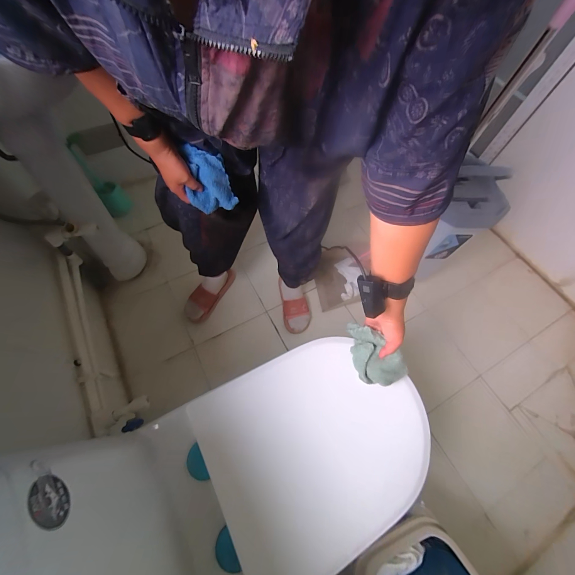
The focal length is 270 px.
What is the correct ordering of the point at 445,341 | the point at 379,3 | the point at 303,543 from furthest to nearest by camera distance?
the point at 445,341 > the point at 303,543 > the point at 379,3

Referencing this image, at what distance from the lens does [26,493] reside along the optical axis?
9.55 inches

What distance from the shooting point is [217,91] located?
0.24 m

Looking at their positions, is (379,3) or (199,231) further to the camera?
(199,231)

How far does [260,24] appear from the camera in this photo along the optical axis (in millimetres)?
169

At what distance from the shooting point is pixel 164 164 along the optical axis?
19.74 inches

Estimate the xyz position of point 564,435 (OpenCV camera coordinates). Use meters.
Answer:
(0.976, 0.519, 0.942)

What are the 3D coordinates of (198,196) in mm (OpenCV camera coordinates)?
(-193, -197, 581)

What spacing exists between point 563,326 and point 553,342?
0.09 meters

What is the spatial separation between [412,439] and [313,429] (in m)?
0.19

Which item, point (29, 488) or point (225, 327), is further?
point (225, 327)

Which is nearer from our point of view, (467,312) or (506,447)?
(506,447)

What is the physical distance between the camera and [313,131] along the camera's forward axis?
0.34m

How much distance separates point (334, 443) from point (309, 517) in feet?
0.41

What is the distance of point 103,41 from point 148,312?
3.117 ft

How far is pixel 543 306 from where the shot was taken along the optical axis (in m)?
1.16

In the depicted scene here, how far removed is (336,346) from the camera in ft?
1.98

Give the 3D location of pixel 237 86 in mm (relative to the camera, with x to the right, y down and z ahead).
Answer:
(-43, -171, 228)

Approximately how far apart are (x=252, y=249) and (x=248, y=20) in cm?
102.7

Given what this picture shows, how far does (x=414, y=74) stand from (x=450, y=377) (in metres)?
1.13

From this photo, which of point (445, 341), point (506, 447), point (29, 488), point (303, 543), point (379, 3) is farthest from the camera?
point (445, 341)

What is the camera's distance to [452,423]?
3.203 feet

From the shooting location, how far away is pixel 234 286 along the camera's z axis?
113.9 centimetres
